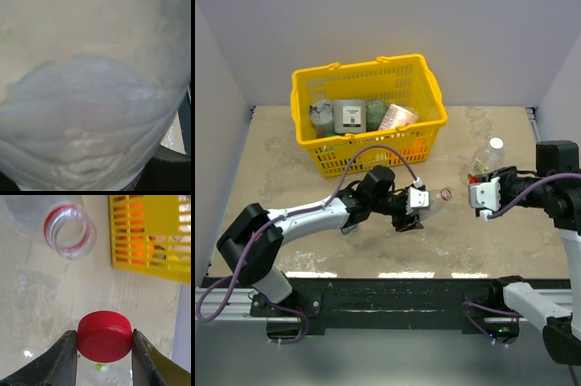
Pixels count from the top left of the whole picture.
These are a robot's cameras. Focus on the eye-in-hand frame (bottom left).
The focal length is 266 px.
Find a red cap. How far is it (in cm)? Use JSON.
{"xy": [103, 336], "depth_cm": 13.6}
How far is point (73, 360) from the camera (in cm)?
12.8
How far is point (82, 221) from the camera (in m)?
0.167
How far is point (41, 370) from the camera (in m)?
0.089
